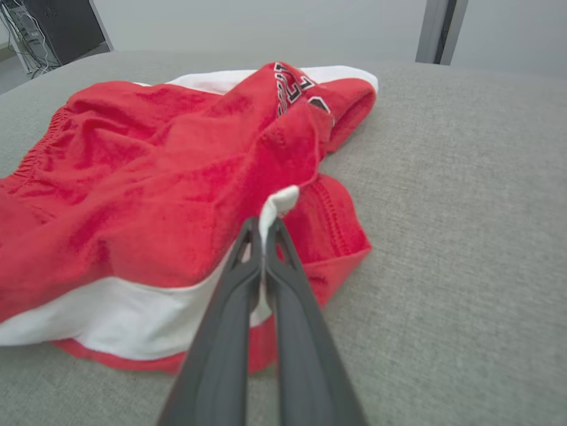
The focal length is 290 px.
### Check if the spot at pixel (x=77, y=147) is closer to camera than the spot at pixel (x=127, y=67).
yes

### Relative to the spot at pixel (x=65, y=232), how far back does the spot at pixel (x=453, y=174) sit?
about 6.5 cm

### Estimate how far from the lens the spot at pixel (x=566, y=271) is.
about 13.1 cm

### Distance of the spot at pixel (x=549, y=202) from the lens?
about 15.8 cm

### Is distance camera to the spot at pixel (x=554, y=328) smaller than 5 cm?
no

